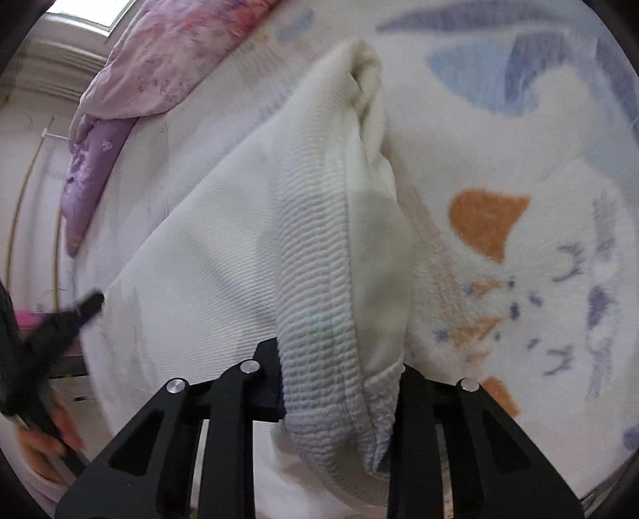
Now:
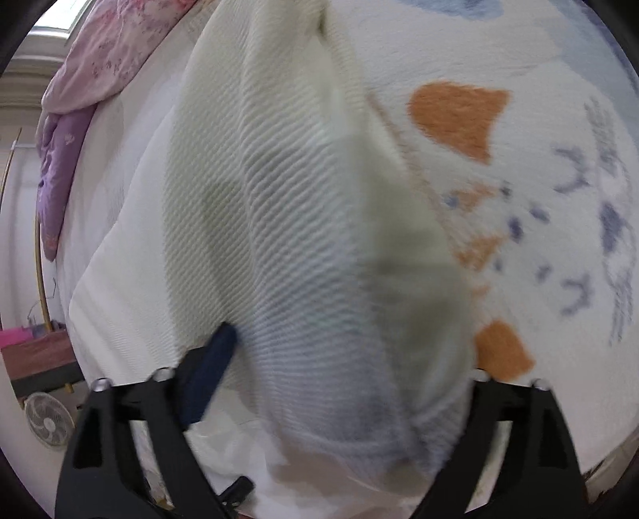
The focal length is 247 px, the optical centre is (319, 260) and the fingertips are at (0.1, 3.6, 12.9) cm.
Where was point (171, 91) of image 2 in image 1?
[225, 130]
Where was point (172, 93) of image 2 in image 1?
[227, 132]
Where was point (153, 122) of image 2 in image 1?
[208, 158]
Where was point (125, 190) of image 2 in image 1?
[170, 210]
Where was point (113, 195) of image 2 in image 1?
[156, 213]
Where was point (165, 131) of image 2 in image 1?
[223, 171]
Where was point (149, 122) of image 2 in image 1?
[203, 156]
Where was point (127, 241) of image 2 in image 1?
[167, 257]
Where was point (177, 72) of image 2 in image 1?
[232, 111]
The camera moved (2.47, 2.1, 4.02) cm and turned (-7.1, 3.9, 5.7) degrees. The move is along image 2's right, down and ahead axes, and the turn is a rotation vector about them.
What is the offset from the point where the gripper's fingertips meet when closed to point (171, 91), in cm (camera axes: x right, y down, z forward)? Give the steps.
Match in image 1: (225, 130)
Lens distortion: too large to triangulate
Depth ≈ 14.8 cm
Right of the camera ≈ -13.0 cm
Down from the camera ≈ -14.8 cm
From the fingertips = (right, down, depth) − fingertips = (-13.0, -14.8, 14.8) − (0.1, 3.6, 12.9) = (-13.1, -18.4, 1.9) cm
Between the fingers? no
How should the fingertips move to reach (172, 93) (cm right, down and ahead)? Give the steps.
Match in image 1: (227, 132)
Lens distortion: too large to triangulate
Depth ≈ 14.7 cm
Right of the camera ≈ -12.6 cm
Down from the camera ≈ -14.4 cm
From the fingertips = (right, down, depth) − fingertips = (-12.6, -14.4, 14.7) − (0.1, 3.6, 12.9) = (-12.7, -18.0, 1.8) cm
Between the fingers? no
